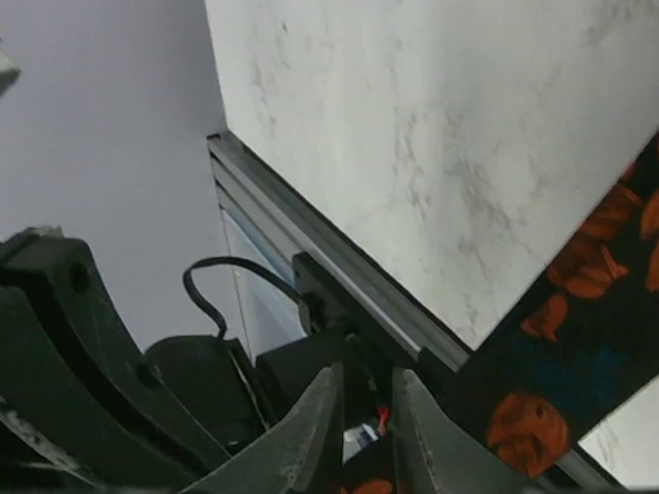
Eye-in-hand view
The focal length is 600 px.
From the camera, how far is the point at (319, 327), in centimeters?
42.6

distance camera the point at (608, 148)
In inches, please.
6.6

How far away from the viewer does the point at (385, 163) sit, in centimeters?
29.0

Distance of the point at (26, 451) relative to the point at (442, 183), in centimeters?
17.6

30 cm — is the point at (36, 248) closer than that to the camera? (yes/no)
yes

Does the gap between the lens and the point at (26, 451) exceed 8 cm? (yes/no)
yes

